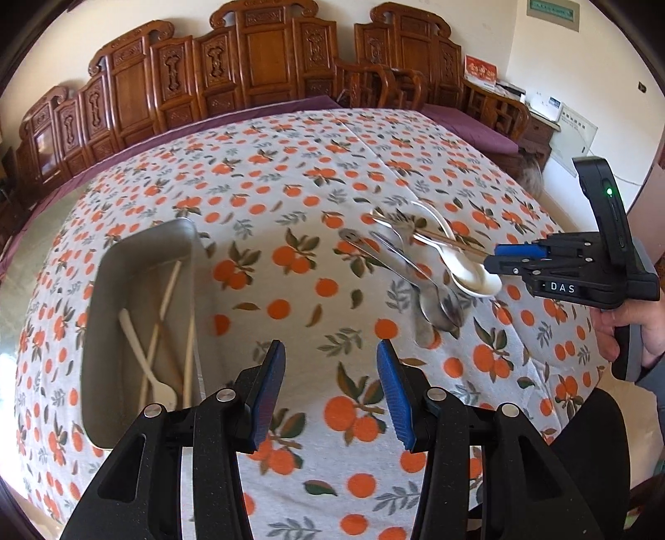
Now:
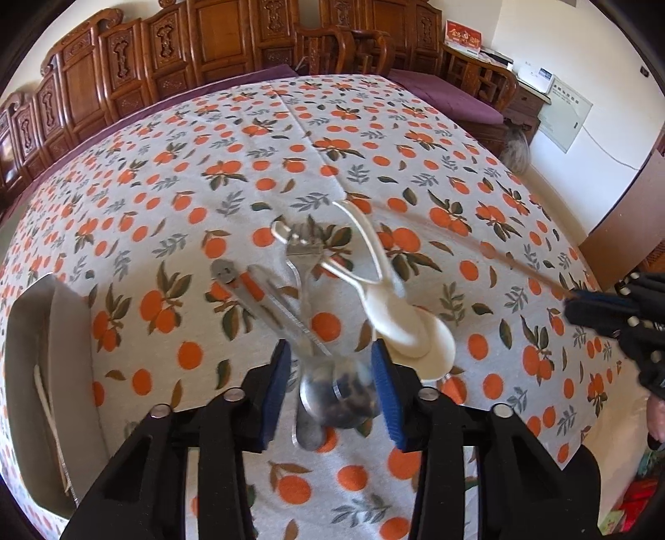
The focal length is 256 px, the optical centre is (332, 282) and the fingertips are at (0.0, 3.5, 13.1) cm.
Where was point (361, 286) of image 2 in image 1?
[441, 250]
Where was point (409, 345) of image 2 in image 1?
[476, 280]
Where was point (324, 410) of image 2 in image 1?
[434, 317]
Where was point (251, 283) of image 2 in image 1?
[374, 244]
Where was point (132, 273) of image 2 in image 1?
[258, 235]
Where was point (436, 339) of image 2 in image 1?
[486, 282]
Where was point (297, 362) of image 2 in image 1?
[409, 291]
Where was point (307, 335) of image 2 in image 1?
[421, 273]
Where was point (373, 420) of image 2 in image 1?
[460, 329]
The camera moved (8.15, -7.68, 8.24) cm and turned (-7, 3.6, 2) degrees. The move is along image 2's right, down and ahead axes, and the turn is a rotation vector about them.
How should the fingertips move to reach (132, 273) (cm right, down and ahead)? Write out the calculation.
Same point in image 1: (258, 235)
Lens distortion: too large to triangulate
Depth by eye ≈ 18.5 cm
Right of the camera ≈ -18.6 cm
Down from the camera ≈ -0.8 cm
From the fingertips = (right, down, depth) - fingertips = (-18.6, -0.8, 18.5) - (0.0, 3.5, 13.1) = (-18.6, -4.3, 5.4) cm
Between the fingers? no
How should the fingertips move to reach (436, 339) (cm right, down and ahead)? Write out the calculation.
Same point in image 1: (486, 282)
Lens distortion: too large to triangulate
Depth by eye ≈ 16.1 cm
Right of the camera ≈ 7.1 cm
Down from the camera ≈ 3.9 cm
From the fingertips = (right, down, depth) - fingertips = (7.1, 3.9, 16.1) - (0.0, 3.5, 13.1) = (7.1, 0.4, 3.0) cm
Between the fingers? no
